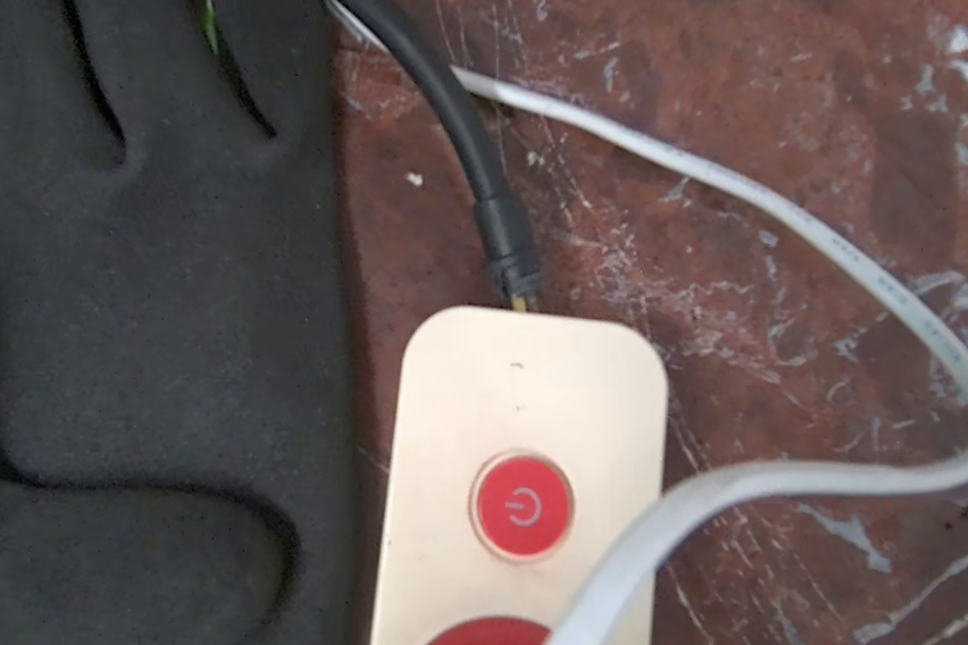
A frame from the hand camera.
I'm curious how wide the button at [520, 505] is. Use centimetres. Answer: 1.7 centimetres
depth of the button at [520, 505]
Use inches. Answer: 5.0 inches
